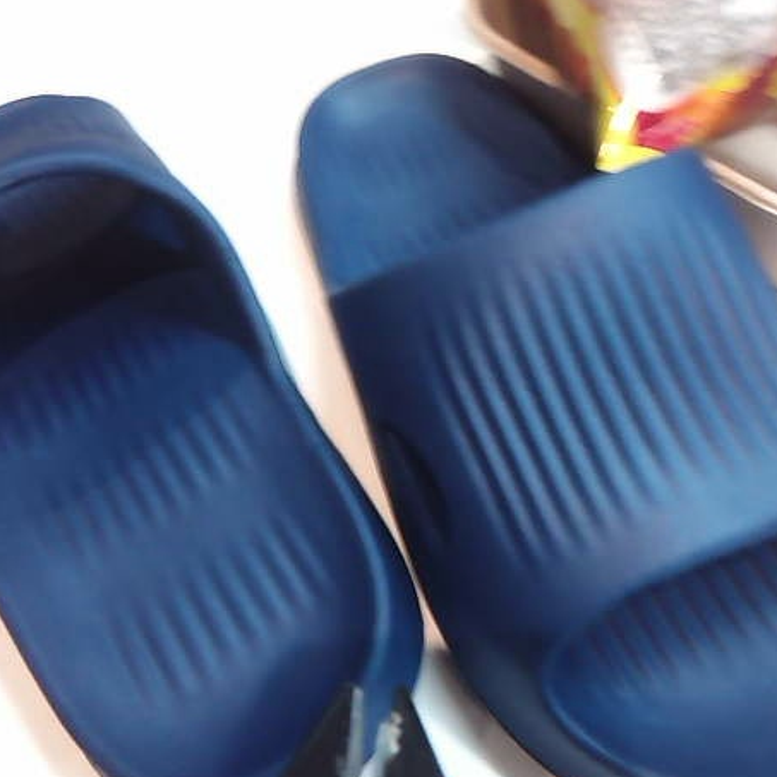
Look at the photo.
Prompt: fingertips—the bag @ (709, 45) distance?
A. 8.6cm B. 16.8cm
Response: B

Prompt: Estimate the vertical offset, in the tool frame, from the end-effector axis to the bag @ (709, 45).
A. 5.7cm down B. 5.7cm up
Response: B

